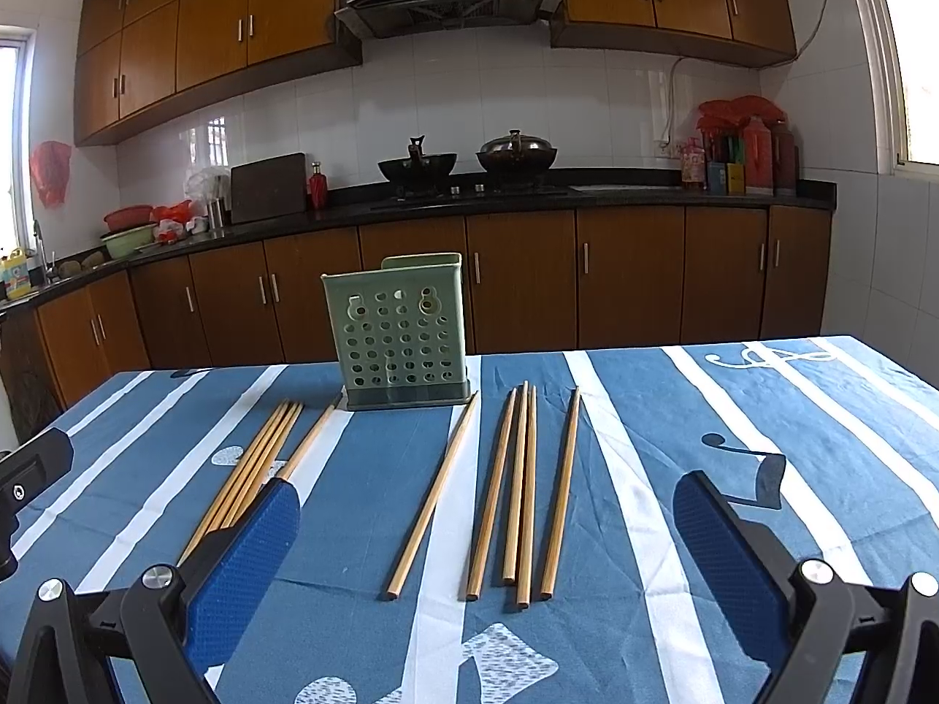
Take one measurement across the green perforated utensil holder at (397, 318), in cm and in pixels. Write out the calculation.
Real span ≈ 12.6 cm
Edge pixels: (334, 336), (463, 327)
Span in pixels = √((463 - 334)² + (336 - 327)²) = 129 px
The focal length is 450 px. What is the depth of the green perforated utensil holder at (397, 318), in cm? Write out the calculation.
Depth = focal length × real span / span in pixels = 450 × 12.6 / 129 = 44.0 cm
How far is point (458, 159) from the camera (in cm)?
190.7
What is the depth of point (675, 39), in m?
1.475
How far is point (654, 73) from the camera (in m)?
1.749
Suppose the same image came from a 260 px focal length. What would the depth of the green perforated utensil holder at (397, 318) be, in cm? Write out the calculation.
Depth = focal length × real span / span in pixels = 260 × 12.6 / 129 = 25.4 cm
